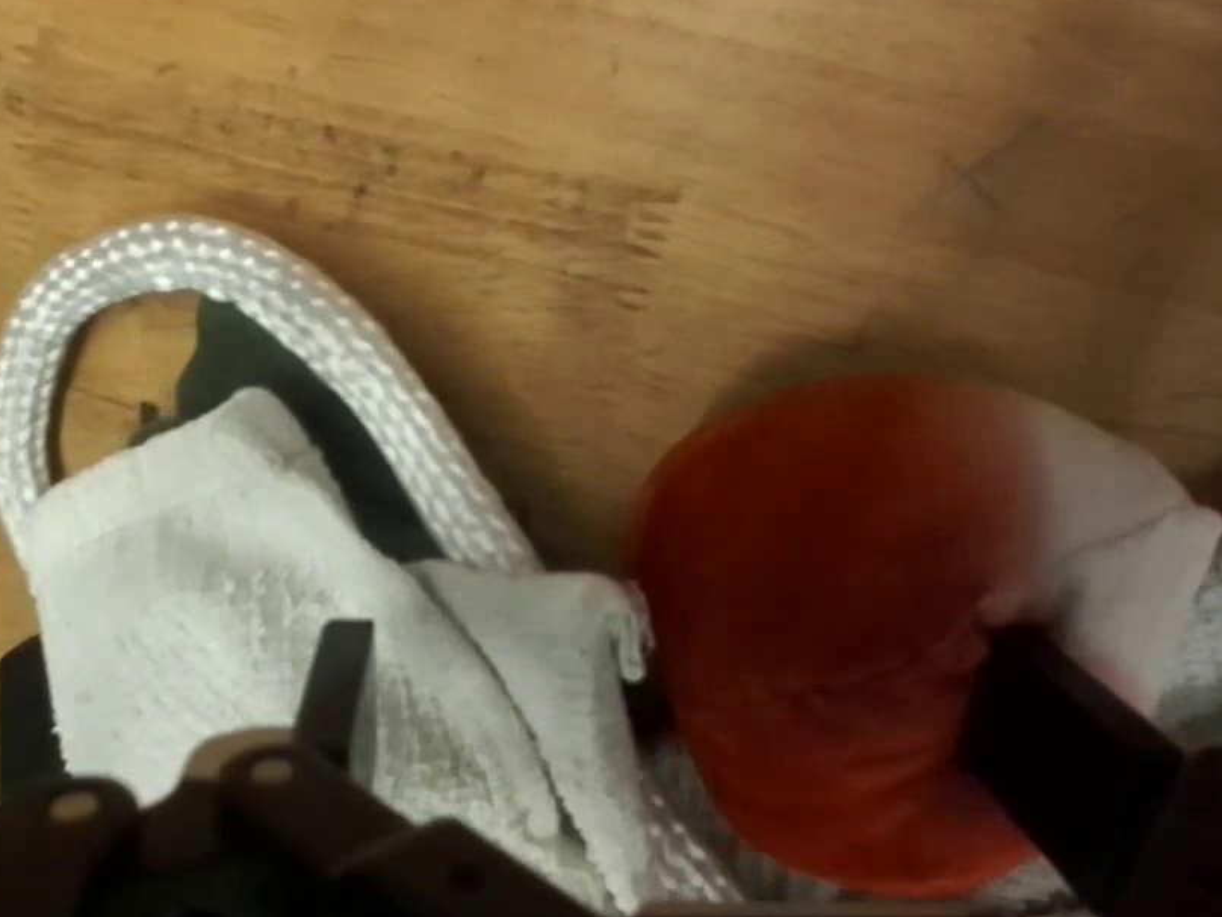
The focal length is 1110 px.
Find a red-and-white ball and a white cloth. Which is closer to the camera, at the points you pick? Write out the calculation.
Red-and-white ball: pixel (825, 562), depth ≈ 16.3 cm
White cloth: pixel (174, 577), depth ≈ 21.3 cm
Depths: 16.3 < 21.3
Closer: red-and-white ball
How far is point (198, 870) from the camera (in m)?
0.10
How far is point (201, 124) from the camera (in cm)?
21.6
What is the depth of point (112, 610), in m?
0.22
